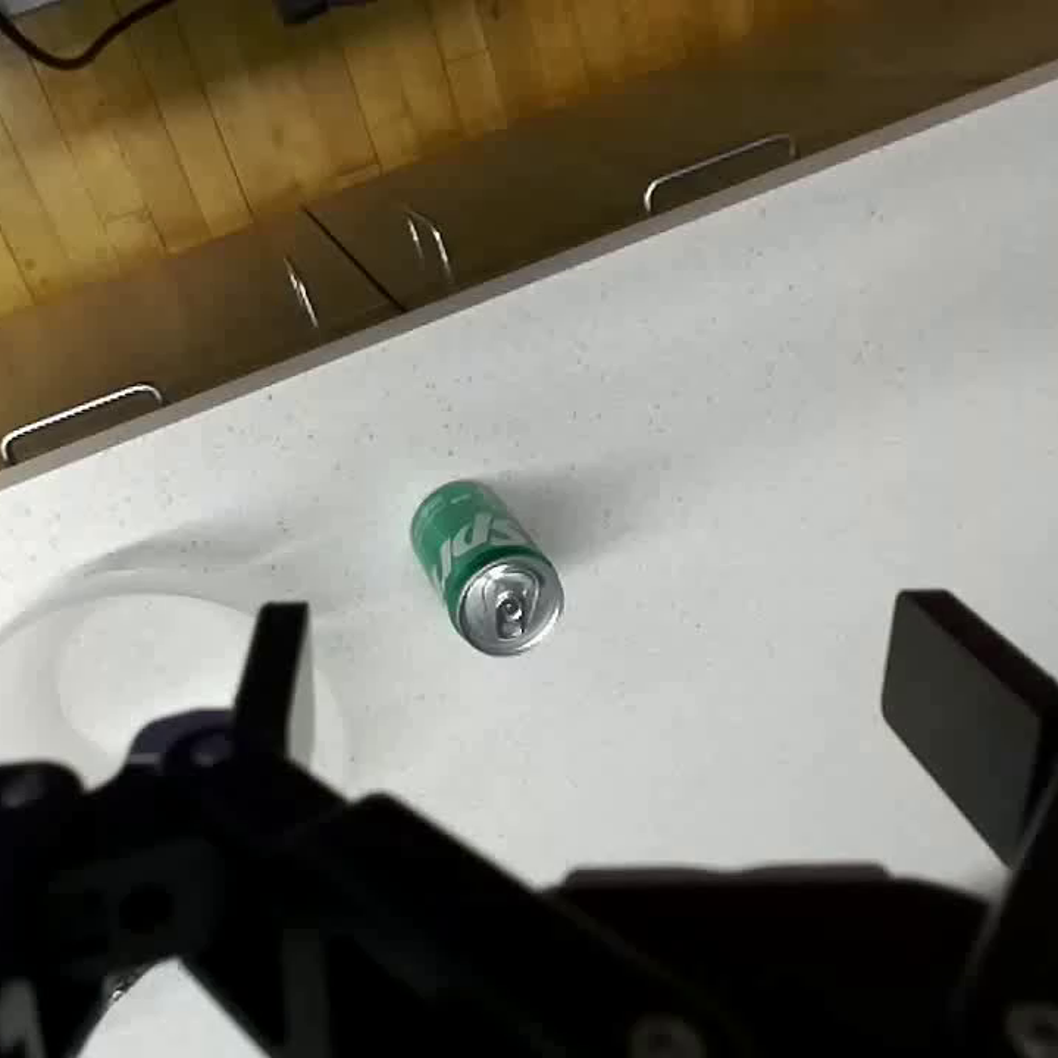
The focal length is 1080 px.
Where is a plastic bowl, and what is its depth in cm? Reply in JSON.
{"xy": [116, 670], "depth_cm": 60.1}
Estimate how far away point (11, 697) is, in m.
0.570
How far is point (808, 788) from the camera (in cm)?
75.3
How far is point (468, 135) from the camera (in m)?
1.287
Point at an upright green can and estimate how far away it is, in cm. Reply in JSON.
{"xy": [484, 565], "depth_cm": 50.9}
